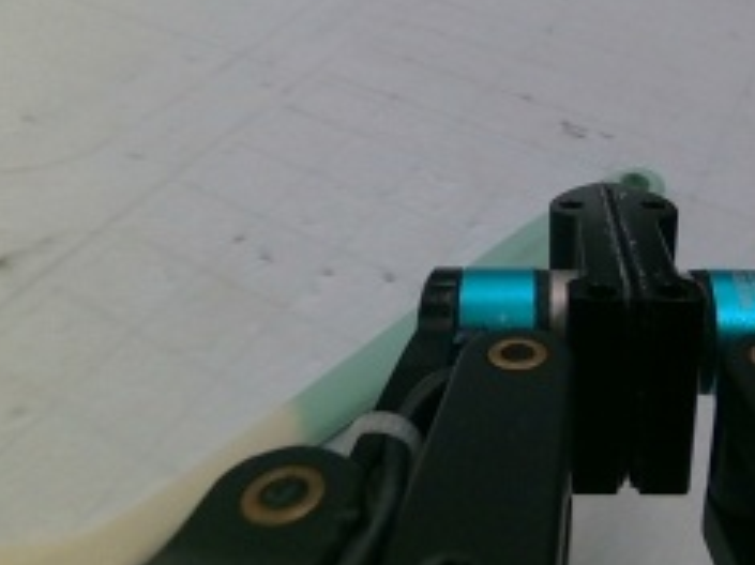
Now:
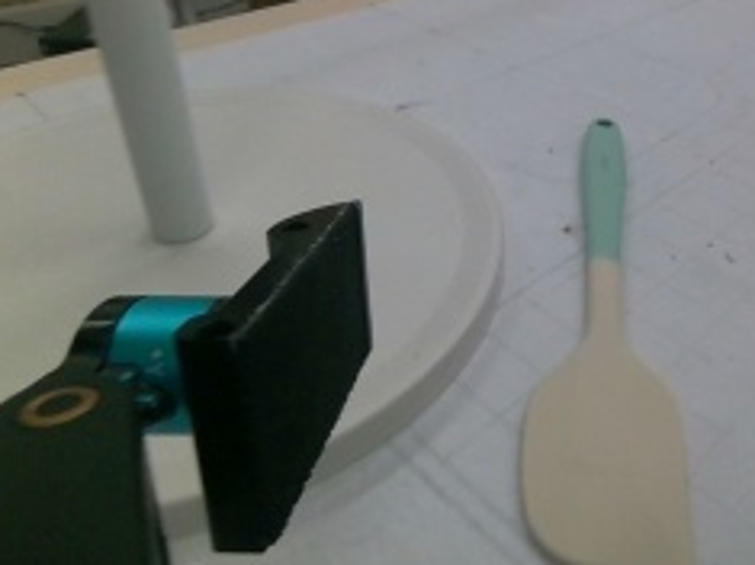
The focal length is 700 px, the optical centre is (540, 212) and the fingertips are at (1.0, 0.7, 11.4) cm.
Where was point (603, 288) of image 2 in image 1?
[25, 369]
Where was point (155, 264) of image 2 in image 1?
out of view
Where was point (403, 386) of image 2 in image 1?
out of view
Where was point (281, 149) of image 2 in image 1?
out of view
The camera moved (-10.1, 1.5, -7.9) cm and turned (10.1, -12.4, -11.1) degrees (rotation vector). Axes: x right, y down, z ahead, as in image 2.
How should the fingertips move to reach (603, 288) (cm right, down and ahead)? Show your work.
Match in image 1: (25, 369)
Lens distortion: small
With the camera's turn undone = (25, 369) rotated by (-10.1, 12.4, 11.1) degrees = (185, 394)
Shift in x = 185 − 603 = -418 px
Pixels from centre = 185 − 540 = -355 px
Depth = (focal length × move right − pixels from centre × move ahead) ÷ shift = (700 × (-10.1) − (-355) × (-7.9)) ÷ (-418) = (-7070 − 2804.5) ÷ (-418) = -9874.5 ÷ (-418) = 23.6 cm
Right of the camera = (x − centre x) × depth ÷ focal length = (603 − 540) × 23.6 ÷ 700 = 2.1 cm
Down from the camera = (y − centre y) × depth ÷ focal length = (288 − 212) × 23.6 ÷ 700 = 2.6 cm
From the fingertips = (right, down, depth) − fingertips = (2.1, 2.6, 23.6) − (1.0, 0.7, 11.4) = (1.1, 1.9, 12.2) cm
Would closing now pinch that exact spot? no
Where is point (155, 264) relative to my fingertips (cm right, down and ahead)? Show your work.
Match in image 1: out of view, so can't triangulate
Depth ≈ 21.3 cm
Right of the camera = (x − centre x) × depth ÷ focal length = (155 − 540) × 21.3 ÷ 700 = -11.7 cm
Down from the camera = (y − centre y) × depth ÷ focal length = (264 − 212) × 21.3 ÷ 700 = 1.6 cm
From the fingertips = (right, down, depth) − fingertips = (-11.7, 1.6, 21.3) − (1.0, 0.7, 11.4) = (-12.7, 0.9, 9.9) cm
Would closing now pinch that exact spot? no
